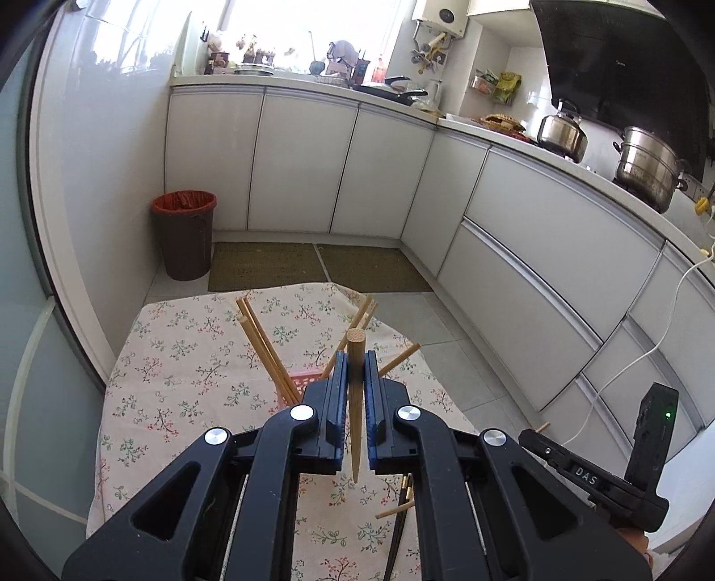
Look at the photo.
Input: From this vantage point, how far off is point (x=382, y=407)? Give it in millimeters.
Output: approx. 85 millimeters
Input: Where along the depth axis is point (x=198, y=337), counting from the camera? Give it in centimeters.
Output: approx. 45.1 centimeters
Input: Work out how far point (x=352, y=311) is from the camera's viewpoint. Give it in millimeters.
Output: approx. 618 millimeters
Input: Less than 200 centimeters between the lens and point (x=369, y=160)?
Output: yes
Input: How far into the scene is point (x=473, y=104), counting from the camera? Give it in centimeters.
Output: approx. 128.6 centimeters
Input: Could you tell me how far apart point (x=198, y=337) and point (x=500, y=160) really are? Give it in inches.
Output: approx. 41.8 inches
